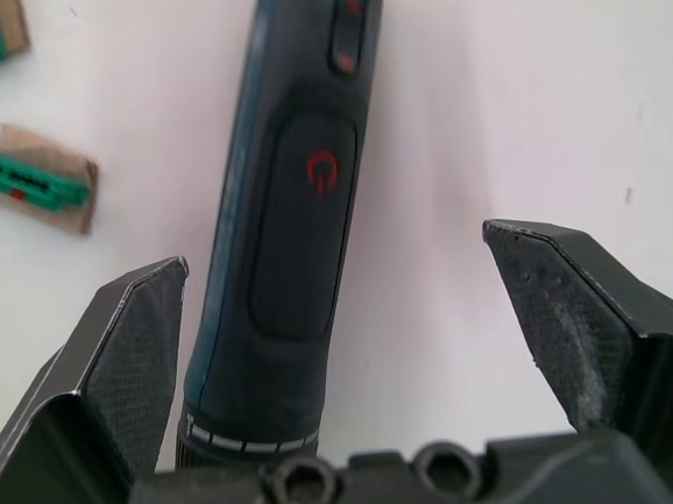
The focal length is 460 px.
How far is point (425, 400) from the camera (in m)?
0.132
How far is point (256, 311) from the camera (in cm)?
10.4
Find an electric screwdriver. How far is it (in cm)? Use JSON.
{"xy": [255, 387], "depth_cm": 10.5}
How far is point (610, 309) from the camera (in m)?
0.065
